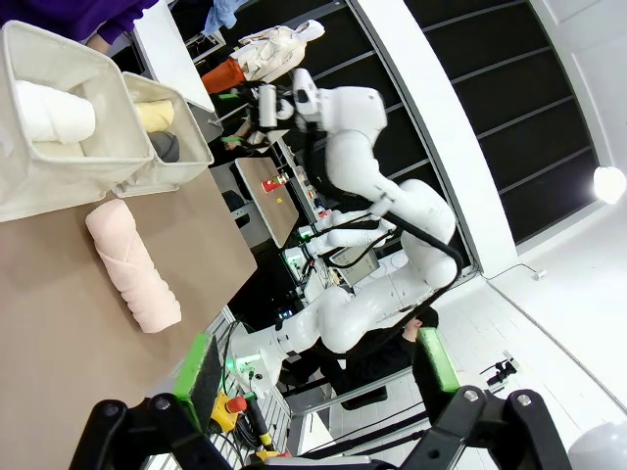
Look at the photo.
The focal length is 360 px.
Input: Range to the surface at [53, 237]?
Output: Roughly 41 cm.
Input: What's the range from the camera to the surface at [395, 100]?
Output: I'd say 405 cm.
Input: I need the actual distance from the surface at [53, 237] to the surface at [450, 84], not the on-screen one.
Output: Around 428 cm, point to point.
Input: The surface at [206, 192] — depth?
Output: It's 103 cm away.
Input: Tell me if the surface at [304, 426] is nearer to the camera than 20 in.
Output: No.
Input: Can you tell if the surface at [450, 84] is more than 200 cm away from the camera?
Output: Yes.
